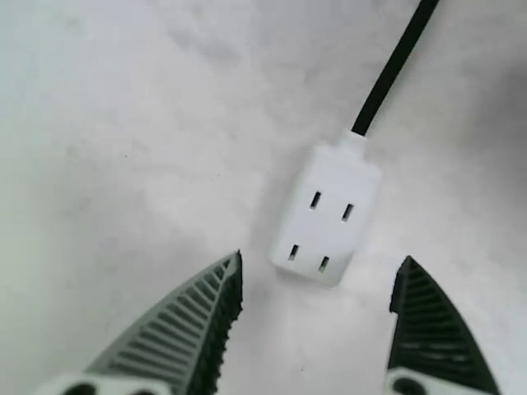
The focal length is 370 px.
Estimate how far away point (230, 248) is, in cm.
17.2
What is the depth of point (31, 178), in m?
0.179
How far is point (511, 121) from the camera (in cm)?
13.8
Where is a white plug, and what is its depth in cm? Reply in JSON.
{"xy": [332, 201], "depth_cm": 14.9}
